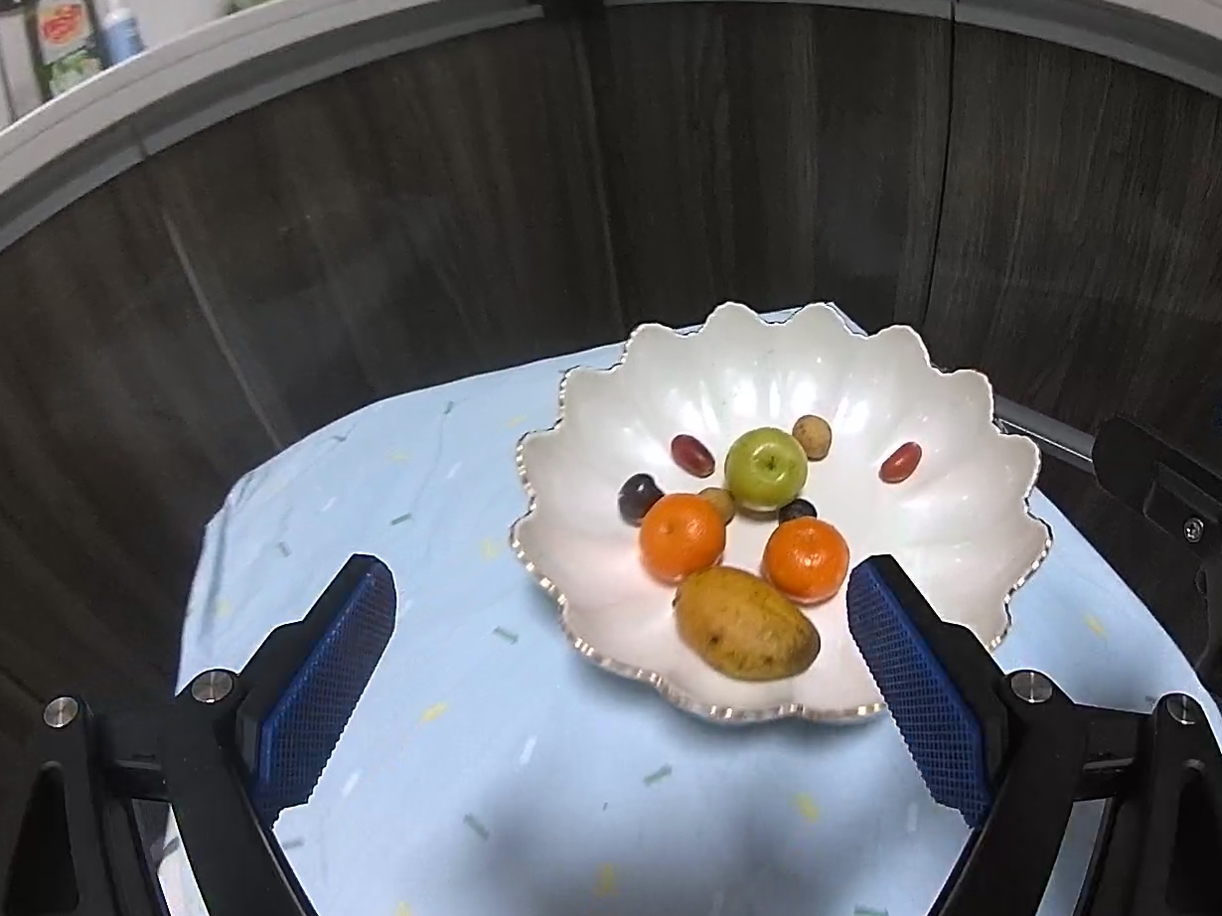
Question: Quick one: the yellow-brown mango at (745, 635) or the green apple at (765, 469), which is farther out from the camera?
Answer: The green apple is deeper.

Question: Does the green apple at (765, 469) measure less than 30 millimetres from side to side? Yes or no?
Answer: no

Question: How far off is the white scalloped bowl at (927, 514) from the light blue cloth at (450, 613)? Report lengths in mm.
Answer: The distance is about 288 millimetres.

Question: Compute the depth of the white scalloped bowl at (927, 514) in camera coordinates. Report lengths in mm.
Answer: Roughly 328 millimetres from the viewpoint.

